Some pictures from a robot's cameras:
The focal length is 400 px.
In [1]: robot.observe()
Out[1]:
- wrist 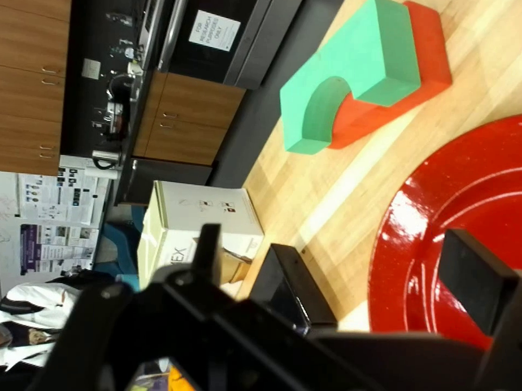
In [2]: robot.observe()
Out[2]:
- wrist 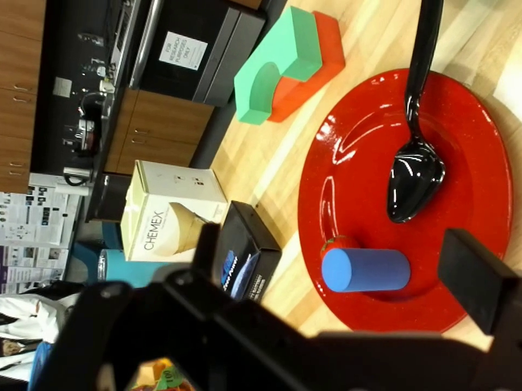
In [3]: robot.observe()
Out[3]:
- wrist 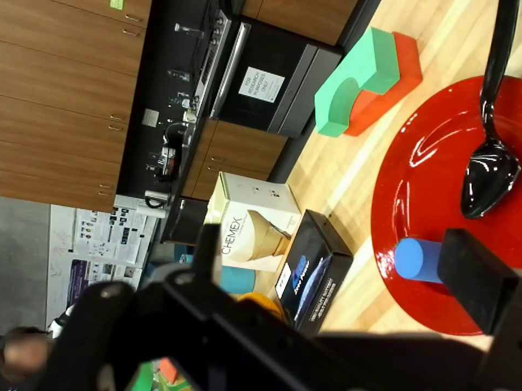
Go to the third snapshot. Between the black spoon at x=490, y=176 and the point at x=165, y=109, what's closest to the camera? The nearer one is the black spoon at x=490, y=176.
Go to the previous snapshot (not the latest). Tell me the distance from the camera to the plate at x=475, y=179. It's 31.8 cm away.
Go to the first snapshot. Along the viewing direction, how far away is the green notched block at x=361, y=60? Roughly 31.5 cm.
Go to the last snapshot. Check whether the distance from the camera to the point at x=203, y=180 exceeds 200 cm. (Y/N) Y.
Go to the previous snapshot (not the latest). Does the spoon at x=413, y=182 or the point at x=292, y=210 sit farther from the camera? The more distant is the point at x=292, y=210.
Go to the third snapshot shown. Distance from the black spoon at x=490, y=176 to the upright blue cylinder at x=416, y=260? Somewhere around 10.4 cm.
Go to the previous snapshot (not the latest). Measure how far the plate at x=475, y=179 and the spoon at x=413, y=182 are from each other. The distance is about 5.1 cm.
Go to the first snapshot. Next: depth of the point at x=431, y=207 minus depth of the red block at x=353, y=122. Depth difference is -6.9 cm.
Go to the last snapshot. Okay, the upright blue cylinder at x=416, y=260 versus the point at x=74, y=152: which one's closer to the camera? The upright blue cylinder at x=416, y=260 is closer.
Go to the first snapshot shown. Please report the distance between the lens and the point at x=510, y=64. 28.5 cm.
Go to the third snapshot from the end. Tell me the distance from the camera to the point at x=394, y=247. I'd estimate 33.7 cm.
